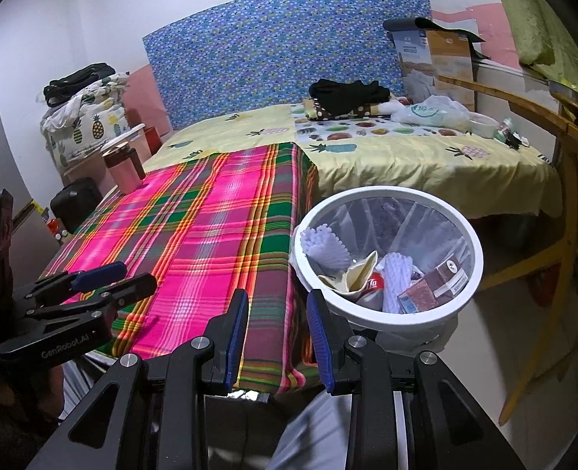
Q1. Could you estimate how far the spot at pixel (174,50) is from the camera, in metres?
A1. roughly 1.125 metres

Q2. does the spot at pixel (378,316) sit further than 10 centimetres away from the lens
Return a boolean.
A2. true

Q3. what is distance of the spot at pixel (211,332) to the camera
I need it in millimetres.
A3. roughly 84 millimetres

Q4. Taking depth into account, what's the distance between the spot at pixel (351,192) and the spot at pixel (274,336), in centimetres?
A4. roughly 24.6 centimetres

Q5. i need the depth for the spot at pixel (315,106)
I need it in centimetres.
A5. roughly 109.1 centimetres

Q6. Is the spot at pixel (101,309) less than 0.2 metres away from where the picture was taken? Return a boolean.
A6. true

